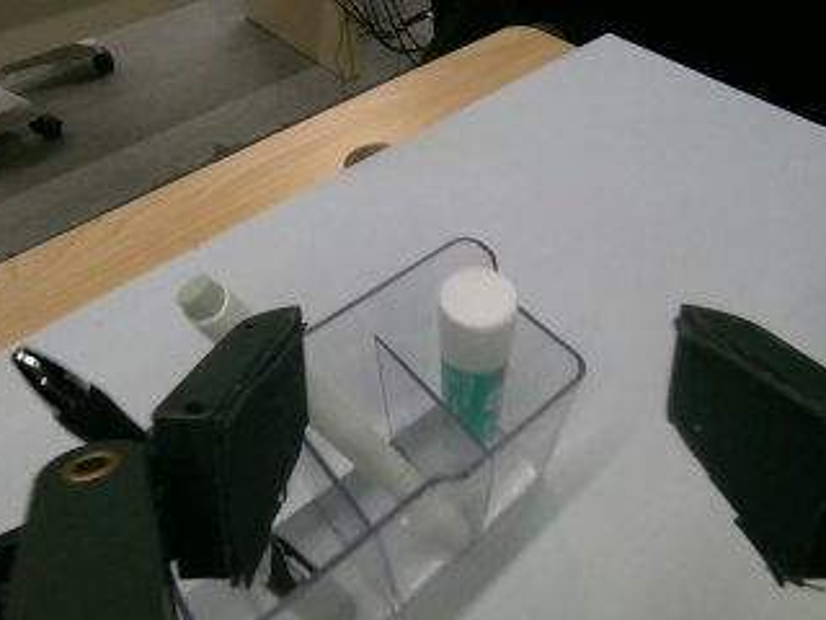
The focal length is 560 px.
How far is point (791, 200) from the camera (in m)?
0.356
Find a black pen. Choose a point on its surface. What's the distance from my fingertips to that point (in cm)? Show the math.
Where the fingertips would meet: pixel (480, 342), depth ≈ 11.2 cm
Black pen: pixel (89, 414), depth ≈ 12.4 cm
Forward = object depth − fingertip depth = 12.4 − 11.2 = 1.2 cm
Right of the fingertips ≈ -8.6 cm
Down from the fingertips ≈ 1.7 cm
Total distance = √(forward² + right² + down²) = √(1.2² + (-8.6)² + 1.7²) = 8.8 cm
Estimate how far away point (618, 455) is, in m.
0.250
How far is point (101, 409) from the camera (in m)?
0.118
